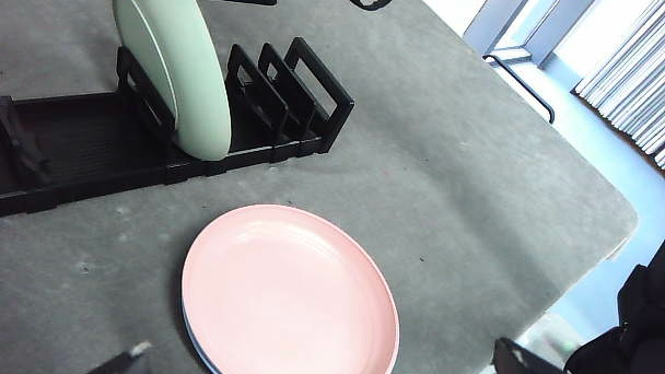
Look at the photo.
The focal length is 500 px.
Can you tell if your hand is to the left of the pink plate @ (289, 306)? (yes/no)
No

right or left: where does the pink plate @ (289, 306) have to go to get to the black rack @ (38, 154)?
Left

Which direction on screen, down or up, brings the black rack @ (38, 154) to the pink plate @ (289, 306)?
Down

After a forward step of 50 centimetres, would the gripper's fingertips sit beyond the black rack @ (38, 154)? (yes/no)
Yes

